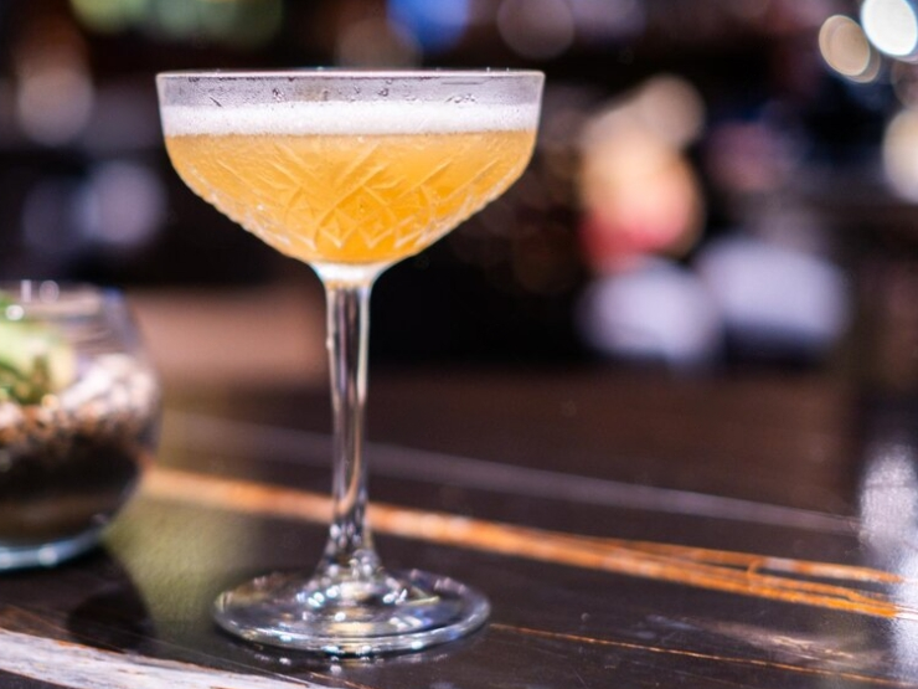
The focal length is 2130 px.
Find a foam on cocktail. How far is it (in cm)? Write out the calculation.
Position in the image: (347, 118)
Opposite edges: (161, 122), (534, 118)
Size in pixels = sqrt((534 - 161)^2 + (122 - 118)^2) = 373 px
True size ≈ 10.0 cm
Distance = focal length * true size / size in pixels = 2130 * 10.0 / 373 = 57.1 cm
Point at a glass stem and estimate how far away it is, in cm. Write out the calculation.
Position in the image: (347, 422)
Opposite edges: (347, 271), (350, 576)
Size in pixels = sqrt((350 - 347)^2 + (576 - 271)^2) = 305 px
True size ≈ 8.7 cm
Distance = focal length * true size / size in pixels = 2130 * 8.7 / 305 = 60.8 cm
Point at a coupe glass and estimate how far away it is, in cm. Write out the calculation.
Position in the image: (350, 229)
Opposite edges: (350, 75), (350, 651)
Size in pixels = 651 - 75 = 576 px
True size ≈ 16.0 cm
Distance = focal length * true size / size in pixels = 2130 * 16.0 / 576 = 59.2 cm
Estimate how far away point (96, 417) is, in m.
0.640
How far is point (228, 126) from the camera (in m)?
0.586
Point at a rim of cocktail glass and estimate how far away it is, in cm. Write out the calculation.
Position in the image: (354, 72)
Opposite edges: (156, 76), (543, 72)
Size in pixels = sqrt((543 - 156)^2 + (76 - 72)^2) = 387 px
True size ≈ 10.3 cm
Distance = focal length * true size / size in pixels = 2130 * 10.3 / 387 = 56.7 cm
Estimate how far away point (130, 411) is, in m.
0.652
